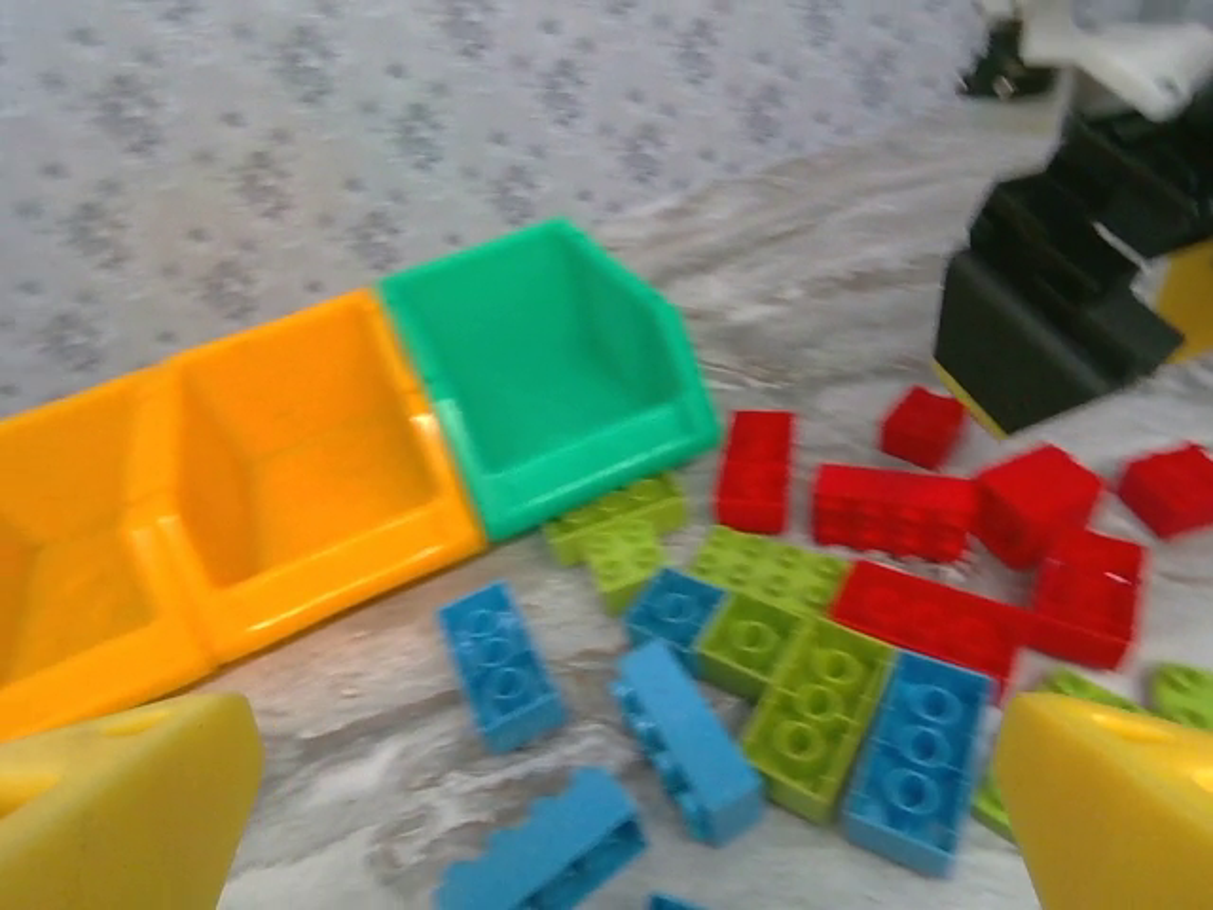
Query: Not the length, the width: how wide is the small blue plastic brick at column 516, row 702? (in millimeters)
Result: 31 millimetres
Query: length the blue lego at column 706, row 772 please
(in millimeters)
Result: 69 millimetres
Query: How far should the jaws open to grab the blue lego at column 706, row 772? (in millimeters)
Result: 26 millimetres
